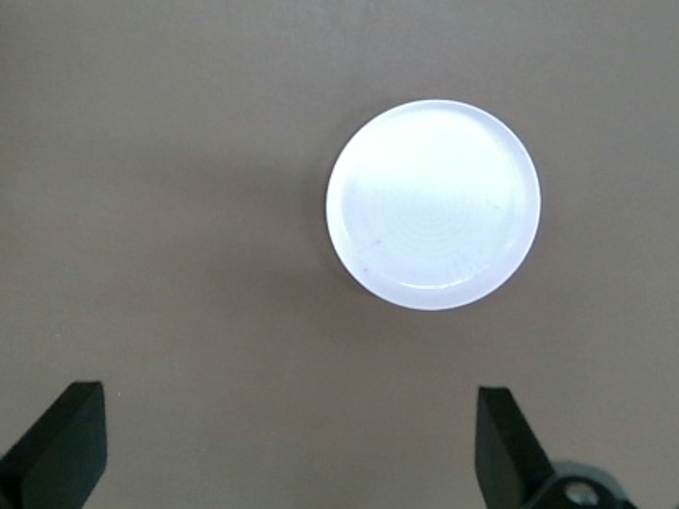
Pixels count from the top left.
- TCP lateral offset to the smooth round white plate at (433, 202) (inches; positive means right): 3.9
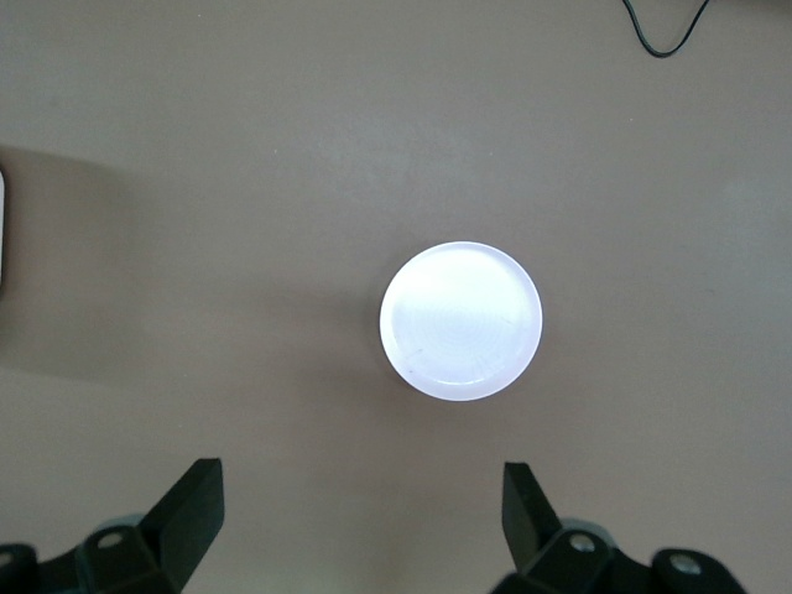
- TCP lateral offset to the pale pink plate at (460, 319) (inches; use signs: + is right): 3.4
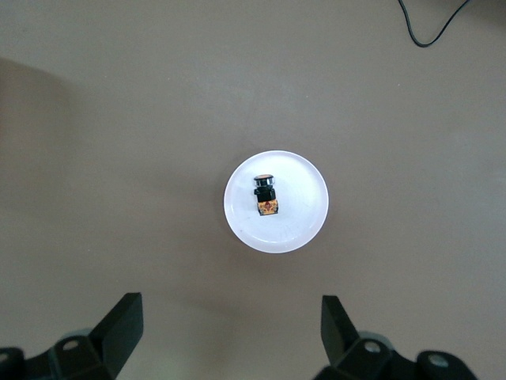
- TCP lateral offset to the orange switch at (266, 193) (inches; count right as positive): 1.3
